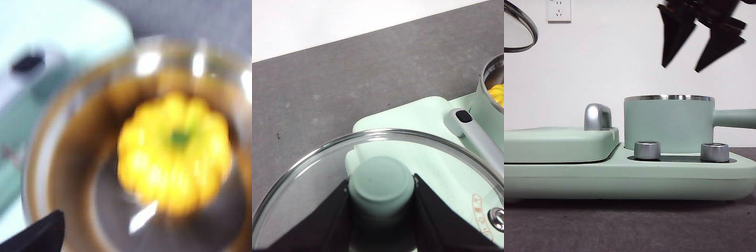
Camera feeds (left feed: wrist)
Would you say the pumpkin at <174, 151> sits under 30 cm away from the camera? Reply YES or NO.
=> YES
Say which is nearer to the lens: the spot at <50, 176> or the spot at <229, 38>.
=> Pretty sure it's the spot at <50, 176>.
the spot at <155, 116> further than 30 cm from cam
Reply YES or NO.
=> NO
